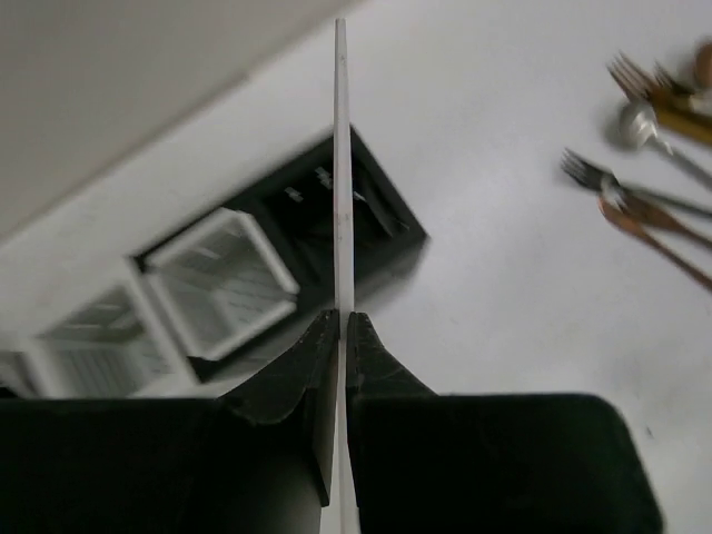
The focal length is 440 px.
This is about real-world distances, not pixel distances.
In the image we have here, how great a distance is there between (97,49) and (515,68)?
1.271ft

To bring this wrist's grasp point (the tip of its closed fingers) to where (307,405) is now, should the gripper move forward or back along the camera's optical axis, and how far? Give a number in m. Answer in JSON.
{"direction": "back", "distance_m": 0.076}

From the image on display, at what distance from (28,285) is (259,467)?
1.697 ft

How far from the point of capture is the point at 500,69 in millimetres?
451

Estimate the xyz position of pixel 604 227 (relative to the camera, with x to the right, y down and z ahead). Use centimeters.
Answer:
(23.8, -4.4, 41.9)

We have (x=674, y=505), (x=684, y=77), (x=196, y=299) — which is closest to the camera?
(x=196, y=299)

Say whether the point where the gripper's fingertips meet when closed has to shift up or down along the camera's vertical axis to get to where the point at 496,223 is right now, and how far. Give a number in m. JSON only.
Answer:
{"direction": "up", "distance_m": 0.065}

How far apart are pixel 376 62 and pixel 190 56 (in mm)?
186

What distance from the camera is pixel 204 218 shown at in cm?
30.9

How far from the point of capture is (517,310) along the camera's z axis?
0.412 m

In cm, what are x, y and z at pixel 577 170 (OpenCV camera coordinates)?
(21.5, -10.1, 42.6)

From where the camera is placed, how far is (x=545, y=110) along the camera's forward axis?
1.446 ft

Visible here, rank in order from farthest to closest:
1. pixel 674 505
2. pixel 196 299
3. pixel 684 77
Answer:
pixel 684 77, pixel 674 505, pixel 196 299

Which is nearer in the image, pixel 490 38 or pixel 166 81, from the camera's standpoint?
pixel 166 81

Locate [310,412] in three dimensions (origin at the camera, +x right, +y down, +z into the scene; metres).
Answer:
(-0.008, 0.024, 0.075)

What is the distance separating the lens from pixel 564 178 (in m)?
0.428

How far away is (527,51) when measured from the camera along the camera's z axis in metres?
0.452

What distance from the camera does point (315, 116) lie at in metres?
0.456

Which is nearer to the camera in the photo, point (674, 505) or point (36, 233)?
point (674, 505)

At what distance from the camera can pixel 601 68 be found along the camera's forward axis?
17.47 inches

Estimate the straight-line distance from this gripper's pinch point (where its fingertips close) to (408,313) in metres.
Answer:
0.275

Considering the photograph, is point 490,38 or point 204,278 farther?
point 490,38

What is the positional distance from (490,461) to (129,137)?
1.647ft

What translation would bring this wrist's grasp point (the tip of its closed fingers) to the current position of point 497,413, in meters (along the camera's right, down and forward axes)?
(0.016, -0.006, -0.117)

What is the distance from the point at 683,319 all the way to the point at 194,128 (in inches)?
20.56

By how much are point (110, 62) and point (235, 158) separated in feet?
0.443

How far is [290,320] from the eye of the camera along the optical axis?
293 mm
